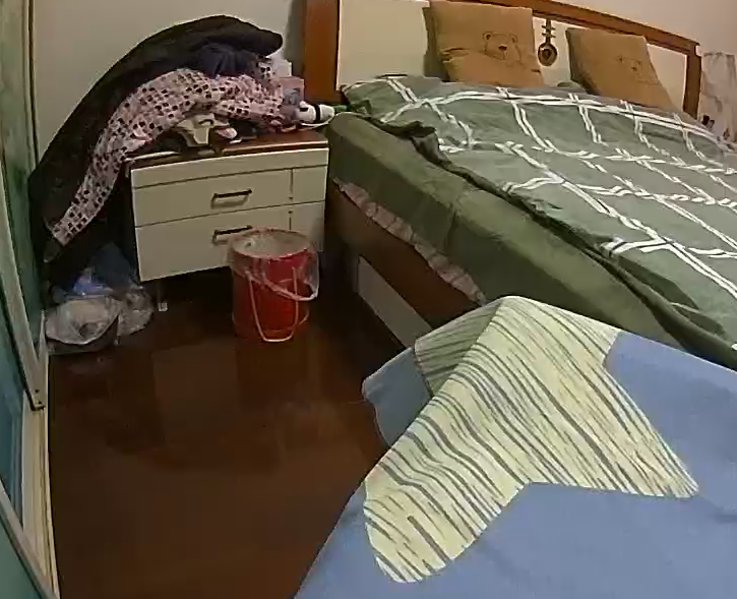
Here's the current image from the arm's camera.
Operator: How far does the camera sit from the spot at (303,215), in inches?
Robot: roughly 73.6 in
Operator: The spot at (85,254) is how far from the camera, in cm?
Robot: roughly 171.3 cm
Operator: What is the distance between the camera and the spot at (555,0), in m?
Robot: roughly 2.312 m
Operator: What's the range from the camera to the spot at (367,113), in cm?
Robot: roughly 193.8 cm
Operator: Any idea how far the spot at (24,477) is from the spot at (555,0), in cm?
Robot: roughly 245.6 cm
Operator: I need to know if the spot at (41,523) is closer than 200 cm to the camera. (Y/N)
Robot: Y
